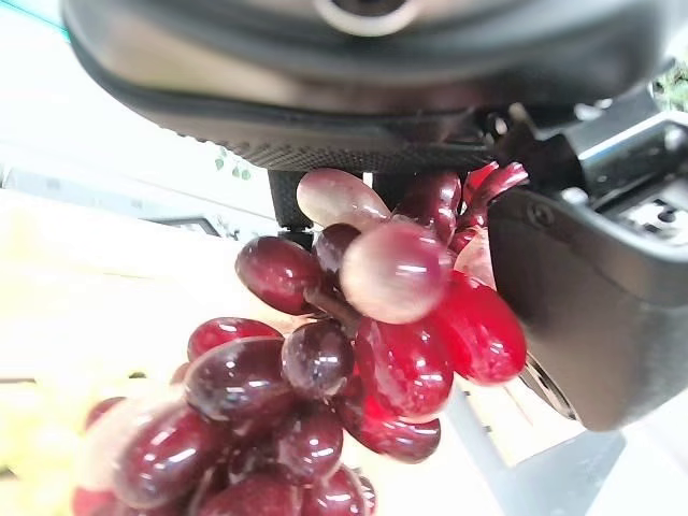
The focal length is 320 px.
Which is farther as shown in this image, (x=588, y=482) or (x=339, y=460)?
(x=588, y=482)

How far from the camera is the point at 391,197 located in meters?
0.114

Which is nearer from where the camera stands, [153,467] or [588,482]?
[153,467]

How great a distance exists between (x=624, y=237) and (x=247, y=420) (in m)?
0.085

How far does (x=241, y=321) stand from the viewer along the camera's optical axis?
0.098 meters

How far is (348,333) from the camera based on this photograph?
3.11 inches

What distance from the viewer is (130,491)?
0.073m

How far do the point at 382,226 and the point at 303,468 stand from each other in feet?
0.192

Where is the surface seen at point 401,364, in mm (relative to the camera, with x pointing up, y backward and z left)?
(-20, -68, -8)

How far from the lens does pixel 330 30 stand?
0.041 m

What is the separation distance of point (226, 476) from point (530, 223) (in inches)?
3.55

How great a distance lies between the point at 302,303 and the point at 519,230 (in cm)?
5.3

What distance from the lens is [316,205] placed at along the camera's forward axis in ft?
0.274

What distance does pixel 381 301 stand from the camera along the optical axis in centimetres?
6.2

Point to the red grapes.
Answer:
[355, 355]

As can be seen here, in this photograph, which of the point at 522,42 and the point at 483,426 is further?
the point at 483,426

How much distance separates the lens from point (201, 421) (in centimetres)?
8.0

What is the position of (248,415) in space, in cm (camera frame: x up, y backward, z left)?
(-3.5, -7.9, 2.7)
